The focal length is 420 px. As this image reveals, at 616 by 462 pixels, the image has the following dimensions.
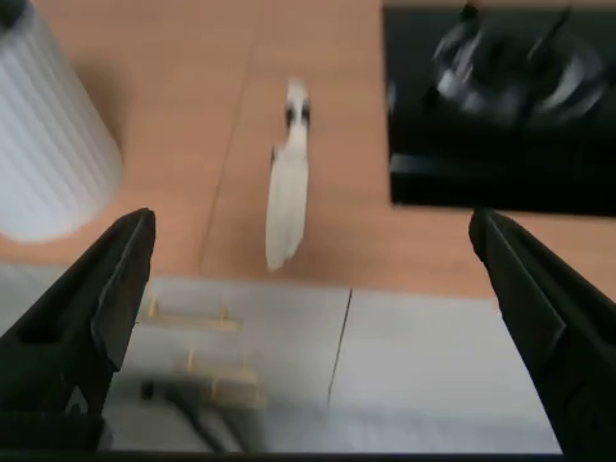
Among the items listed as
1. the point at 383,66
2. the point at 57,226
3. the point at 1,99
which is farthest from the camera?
the point at 383,66

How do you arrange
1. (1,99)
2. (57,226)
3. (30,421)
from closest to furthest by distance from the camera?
(30,421) → (1,99) → (57,226)

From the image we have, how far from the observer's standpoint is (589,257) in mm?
414

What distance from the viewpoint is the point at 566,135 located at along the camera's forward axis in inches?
19.11

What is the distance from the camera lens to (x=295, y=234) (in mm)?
413

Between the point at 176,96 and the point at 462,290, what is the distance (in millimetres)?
409

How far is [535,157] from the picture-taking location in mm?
470

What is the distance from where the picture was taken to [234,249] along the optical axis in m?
0.414

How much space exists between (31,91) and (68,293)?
32.6 centimetres

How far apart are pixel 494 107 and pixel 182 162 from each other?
0.375 metres

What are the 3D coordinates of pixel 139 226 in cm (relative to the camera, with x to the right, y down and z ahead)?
(-4.7, -0.1, 11.2)

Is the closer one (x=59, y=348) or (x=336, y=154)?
(x=59, y=348)

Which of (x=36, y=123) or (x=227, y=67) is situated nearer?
(x=36, y=123)

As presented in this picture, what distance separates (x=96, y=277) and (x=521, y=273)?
0.100 metres

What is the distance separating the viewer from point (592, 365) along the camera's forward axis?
0.268 ft

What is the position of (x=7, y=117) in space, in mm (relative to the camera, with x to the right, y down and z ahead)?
(-243, -92, 318)

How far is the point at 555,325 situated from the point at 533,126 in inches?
18.63

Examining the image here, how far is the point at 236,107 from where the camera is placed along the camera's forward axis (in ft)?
1.690

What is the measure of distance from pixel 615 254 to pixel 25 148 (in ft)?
1.811

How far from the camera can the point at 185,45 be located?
57.8 cm

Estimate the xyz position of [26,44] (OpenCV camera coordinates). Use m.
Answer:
(-0.223, -0.148, 0.314)

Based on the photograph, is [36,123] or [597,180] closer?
[36,123]

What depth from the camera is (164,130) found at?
1.626 ft
